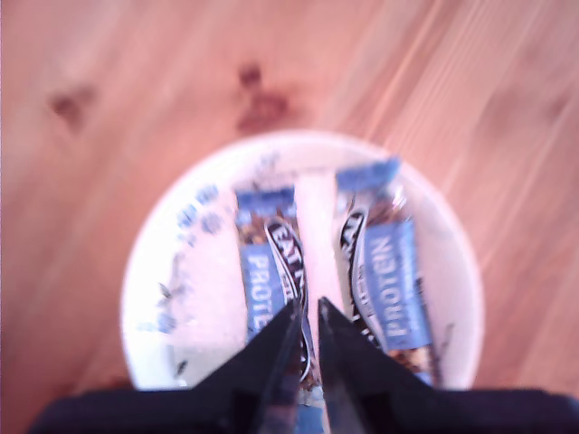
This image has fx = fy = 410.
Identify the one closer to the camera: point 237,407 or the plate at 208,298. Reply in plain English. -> Point 237,407.
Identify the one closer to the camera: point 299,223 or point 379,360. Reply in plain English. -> Point 379,360.
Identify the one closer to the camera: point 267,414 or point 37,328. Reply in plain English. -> Point 267,414.
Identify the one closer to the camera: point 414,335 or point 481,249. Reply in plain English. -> Point 414,335.
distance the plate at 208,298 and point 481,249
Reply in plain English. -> 18 cm
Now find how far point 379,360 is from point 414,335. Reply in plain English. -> They're about 14 cm apart.
